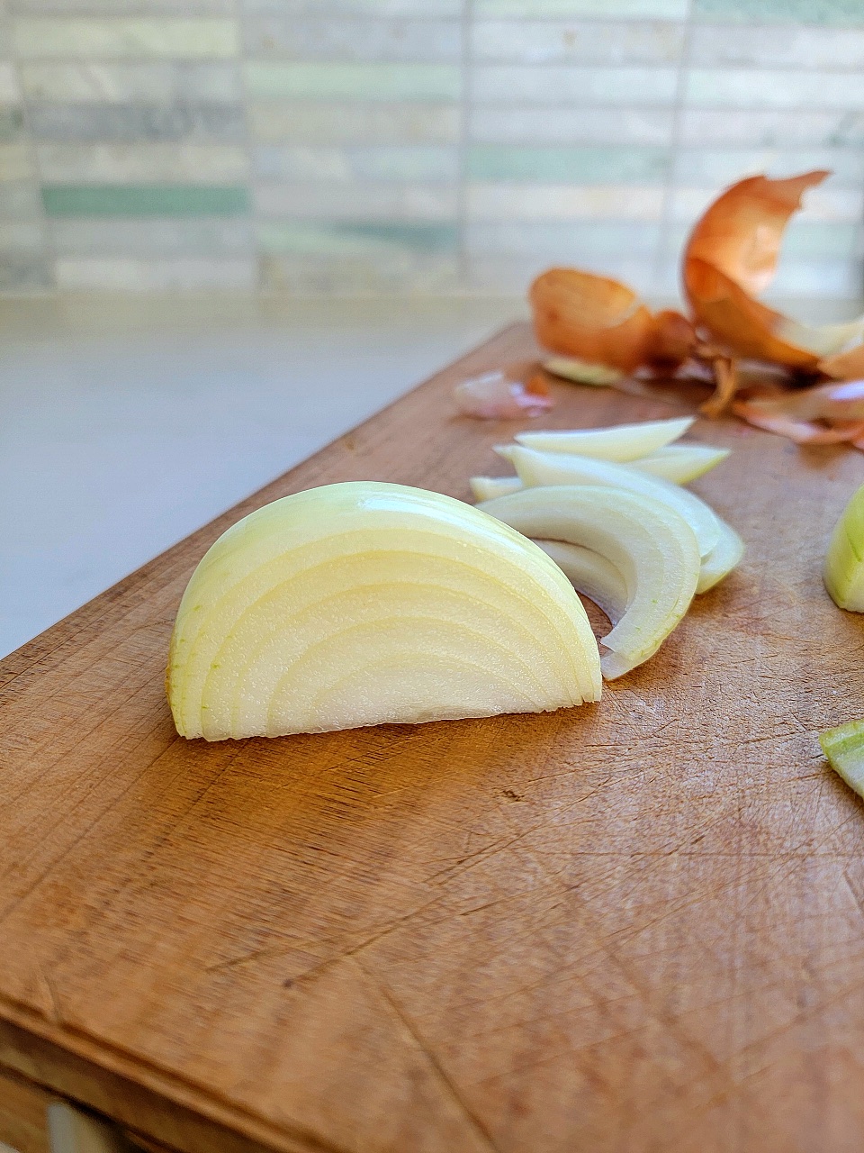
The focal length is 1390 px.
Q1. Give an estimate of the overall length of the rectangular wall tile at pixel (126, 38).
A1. 14.5 cm

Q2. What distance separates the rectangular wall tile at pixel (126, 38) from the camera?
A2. 89.3 cm

